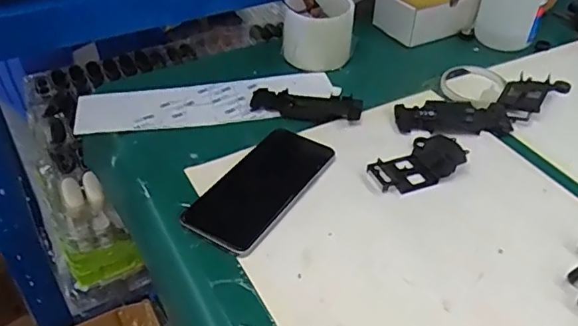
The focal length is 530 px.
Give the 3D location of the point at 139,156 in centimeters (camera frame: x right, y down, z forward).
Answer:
(-14.9, -0.7, 52.8)

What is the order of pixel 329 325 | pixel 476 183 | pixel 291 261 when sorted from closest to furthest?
pixel 329 325 → pixel 291 261 → pixel 476 183

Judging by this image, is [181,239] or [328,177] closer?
[181,239]

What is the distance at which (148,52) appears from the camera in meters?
1.007

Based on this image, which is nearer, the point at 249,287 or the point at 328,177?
the point at 249,287

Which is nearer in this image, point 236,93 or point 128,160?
point 128,160

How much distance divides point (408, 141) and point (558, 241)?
6.69 inches

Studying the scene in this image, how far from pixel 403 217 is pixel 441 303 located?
9.4 cm

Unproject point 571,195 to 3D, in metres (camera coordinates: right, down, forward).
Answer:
(0.264, 0.030, 0.496)

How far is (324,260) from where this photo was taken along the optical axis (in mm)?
442

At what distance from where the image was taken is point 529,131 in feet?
1.881

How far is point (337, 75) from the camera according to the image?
0.671 meters

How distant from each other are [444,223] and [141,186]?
285 mm

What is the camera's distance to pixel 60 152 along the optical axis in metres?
0.809

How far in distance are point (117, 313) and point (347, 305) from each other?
1.742 feet

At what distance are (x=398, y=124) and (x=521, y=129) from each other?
0.132m

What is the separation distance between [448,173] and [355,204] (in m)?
0.103

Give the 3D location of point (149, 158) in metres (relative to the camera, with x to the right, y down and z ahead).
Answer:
(-0.138, -0.004, 0.524)

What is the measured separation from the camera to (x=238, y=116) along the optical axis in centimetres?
58.8

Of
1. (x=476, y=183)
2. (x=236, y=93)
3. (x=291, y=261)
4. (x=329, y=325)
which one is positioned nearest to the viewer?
(x=329, y=325)

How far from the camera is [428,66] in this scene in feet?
2.351

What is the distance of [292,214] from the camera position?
479 millimetres

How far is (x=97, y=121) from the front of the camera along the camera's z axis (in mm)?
549
